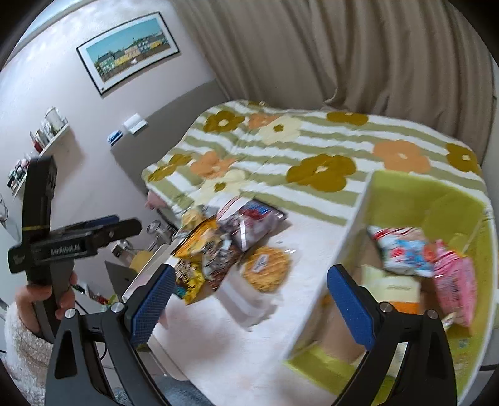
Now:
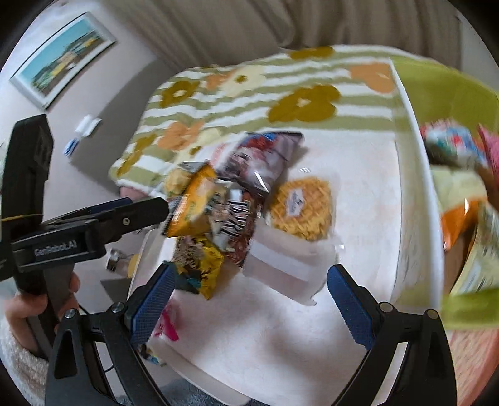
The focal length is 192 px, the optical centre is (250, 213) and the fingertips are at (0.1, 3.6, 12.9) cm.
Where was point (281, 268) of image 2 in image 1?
[235, 302]
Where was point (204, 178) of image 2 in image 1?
[209, 227]
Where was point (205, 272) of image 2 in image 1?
[190, 287]
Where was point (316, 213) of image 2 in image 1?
[270, 274]
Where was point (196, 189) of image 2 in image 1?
[201, 233]
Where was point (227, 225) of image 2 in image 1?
[213, 263]
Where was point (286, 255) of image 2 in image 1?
[240, 295]
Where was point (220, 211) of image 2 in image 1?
[211, 254]
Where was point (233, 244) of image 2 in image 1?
[214, 275]
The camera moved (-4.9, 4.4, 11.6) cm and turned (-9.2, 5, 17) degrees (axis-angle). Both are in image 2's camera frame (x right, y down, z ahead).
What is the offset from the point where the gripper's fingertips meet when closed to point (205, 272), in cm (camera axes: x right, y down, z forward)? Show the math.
Same point in image 1: (190, 287)
Lens distortion: too large to triangulate
Depth by eye ≈ 25.4 cm
Right of the camera ≈ -6.3 cm
Down from the camera ≈ 8.3 cm
Offset = (right, down, depth) − fingertips = (-6.3, 8.3, 25.4) − (0.1, 3.6, 12.9) = (-6.4, 4.7, 12.5) cm
Between the fingers? no
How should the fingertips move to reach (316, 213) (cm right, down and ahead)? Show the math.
Same point in image 1: (270, 274)
Lens distortion: small
Without the rotation = (270, 274) rotated by (9.2, -5, -17) degrees = (265, 236)
Disparity in x = 265 − 316 = -51 px
Pixels from centre = 265 − 250 = 15 px
Depth = (focal length × move right − pixels from centre × move ahead) ÷ disparity = (192 × (-4.9) − 15 × 11.6) ÷ (-51) = (-940.8 − 174) ÷ (-51) = -1114.8 ÷ (-51) = 21.9 cm
Right of the camera ≈ 7.9 cm
Down from the camera ≈ 0.0 cm
Offset = (right, down, depth) − fingertips = (7.9, 0.0, 21.9) − (0.1, 3.6, 12.9) = (7.8, -3.6, 9.0) cm
Between the fingers? no
